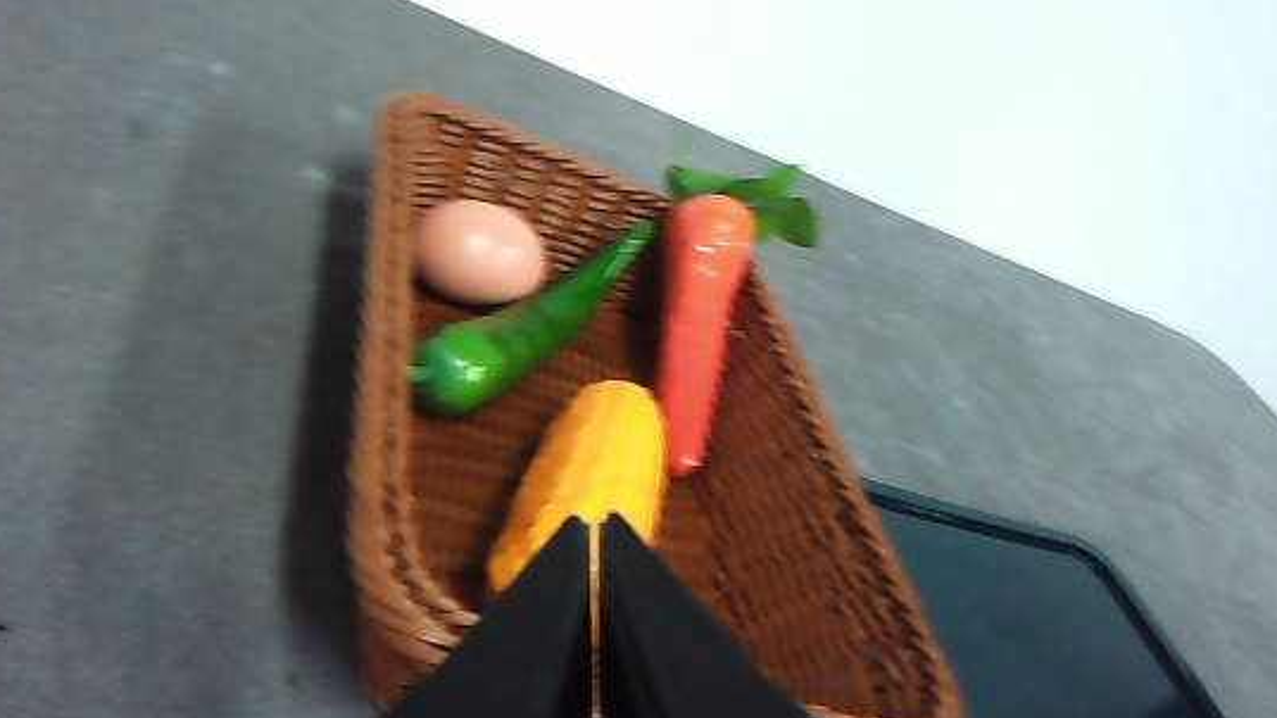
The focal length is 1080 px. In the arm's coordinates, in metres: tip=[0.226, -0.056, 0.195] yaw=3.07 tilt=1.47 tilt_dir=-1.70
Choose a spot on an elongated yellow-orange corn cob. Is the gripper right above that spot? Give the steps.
Elongated yellow-orange corn cob: at (583, 483)
Going straight down, the gripper lands: below the image
Gap right in the image: about 0.054 m
Gap up in the image: about 0.177 m
Image right, in the arm's axes = (cos(yaw), sin(yaw)) = (cos(3.07), sin(3.07)) = (-0.997, 0.072)
Image up, in the arm's axes = (-sin(yaw), cos(yaw)) = (-0.072, -0.997)
Move = gap right * image right + gap up * image up = 0.054 * (-0.997, 0.072) + 0.177 * (-0.072, -0.997) = (-0.067, -0.173) m
New position = tip + move = (0.226, -0.056) + (-0.067, -0.173) = (0.159, -0.229) m
Length of the move = sqrt((-0.067)^2 + (-0.173)^2) = 0.186 m
Lined up (within 0.02 m)? 0.186 >= 0.02, so no
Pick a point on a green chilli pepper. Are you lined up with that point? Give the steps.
Green chilli pepper: at (512, 336)
Going straight down, the gripper lands: below the image
Gap right in the image: about 0.027 m
Gap up in the image: about 0.262 m
Image right, in the arm's axes = (cos(yaw), sin(yaw)) = (cos(3.07), sin(3.07)) = (-0.997, 0.072)
Image up, in the arm's axes = (-sin(yaw), cos(yaw)) = (-0.072, -0.997)
Move = gap right * image right + gap up * image up = 0.027 * (-0.997, 0.072) + 0.262 * (-0.072, -0.997) = (-0.046, -0.259) m
New position = tip + move = (0.226, -0.056) + (-0.046, -0.259) = (0.180, -0.315) m
Length of the move = sqrt((-0.046)^2 + (-0.259)^2) = 0.263 m
Lined up (within 0.02 m)? 0.263 >= 0.02, so no
